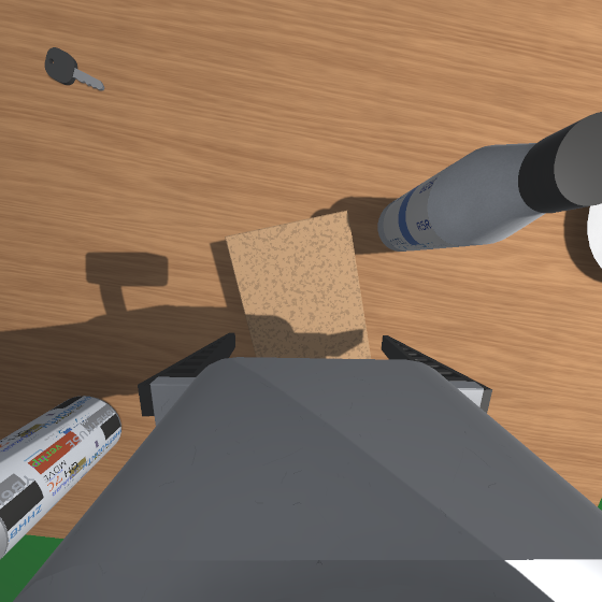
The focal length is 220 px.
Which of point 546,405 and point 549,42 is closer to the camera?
point 549,42

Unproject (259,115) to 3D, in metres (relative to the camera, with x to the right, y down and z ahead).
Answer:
(-0.038, -0.170, 0.202)

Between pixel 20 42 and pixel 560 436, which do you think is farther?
pixel 560 436

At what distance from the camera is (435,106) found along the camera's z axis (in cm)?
20.2

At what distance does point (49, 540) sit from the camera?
4.852ft

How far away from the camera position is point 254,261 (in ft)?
0.575

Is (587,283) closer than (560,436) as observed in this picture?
Yes

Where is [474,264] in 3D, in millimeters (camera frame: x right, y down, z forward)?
(179, -37, 228)

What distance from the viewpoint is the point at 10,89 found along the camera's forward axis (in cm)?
19.7

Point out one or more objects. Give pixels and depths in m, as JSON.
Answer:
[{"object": "bottle", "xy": [499, 191], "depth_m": 0.098}, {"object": "key", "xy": [68, 69], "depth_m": 0.192}, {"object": "box", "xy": [301, 289], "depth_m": 0.180}, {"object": "can", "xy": [51, 461], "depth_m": 0.187}]

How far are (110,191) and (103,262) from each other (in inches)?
2.74

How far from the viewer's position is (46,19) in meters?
0.188

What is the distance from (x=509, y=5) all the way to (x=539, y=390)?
37.4cm

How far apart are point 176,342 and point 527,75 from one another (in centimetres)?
42.1

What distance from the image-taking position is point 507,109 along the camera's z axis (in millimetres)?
202

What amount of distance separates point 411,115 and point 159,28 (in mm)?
232

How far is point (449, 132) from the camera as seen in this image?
0.674ft

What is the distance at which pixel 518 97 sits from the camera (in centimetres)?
20.1
